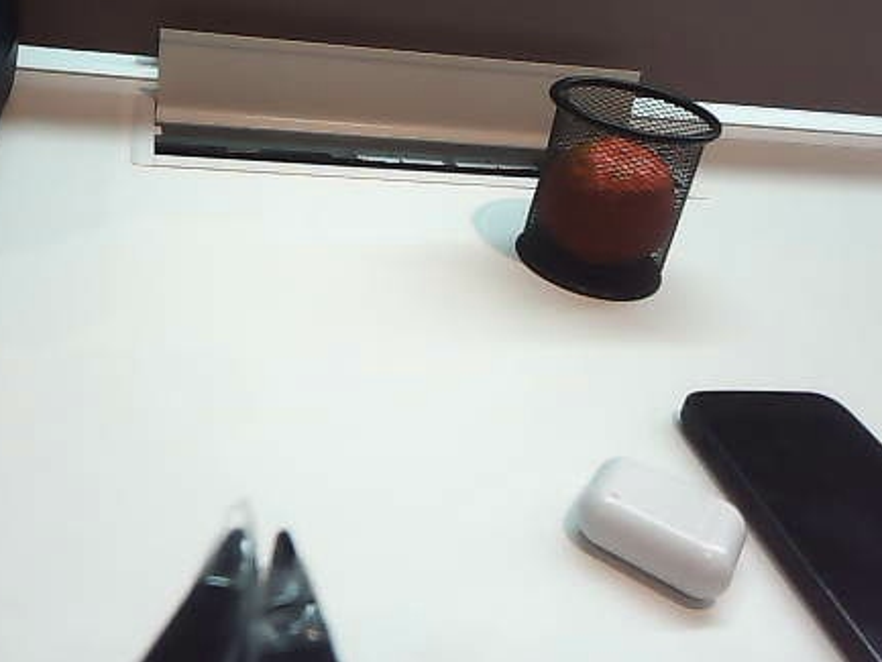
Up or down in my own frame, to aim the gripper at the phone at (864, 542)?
It's down.

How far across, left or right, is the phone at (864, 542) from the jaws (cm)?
19.8 cm to the right or so.

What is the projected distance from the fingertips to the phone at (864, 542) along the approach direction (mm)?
174 mm.

